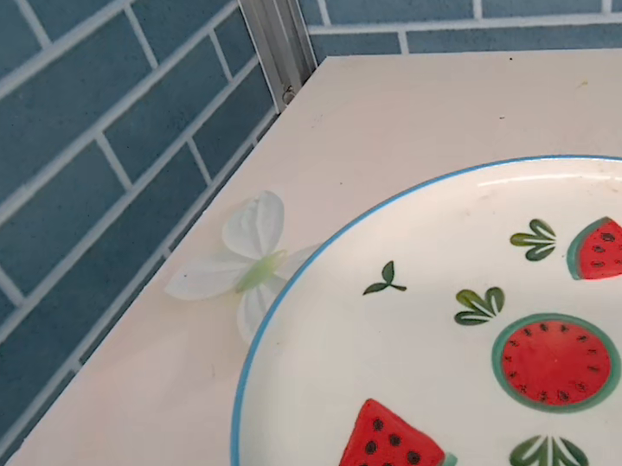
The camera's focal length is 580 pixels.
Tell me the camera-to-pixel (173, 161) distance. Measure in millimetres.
About 463 mm.
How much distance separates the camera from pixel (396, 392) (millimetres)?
About 183 mm.
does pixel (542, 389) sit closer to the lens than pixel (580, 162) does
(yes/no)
Yes.
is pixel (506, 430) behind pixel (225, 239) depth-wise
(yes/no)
No.
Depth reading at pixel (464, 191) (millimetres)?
About 243 mm.
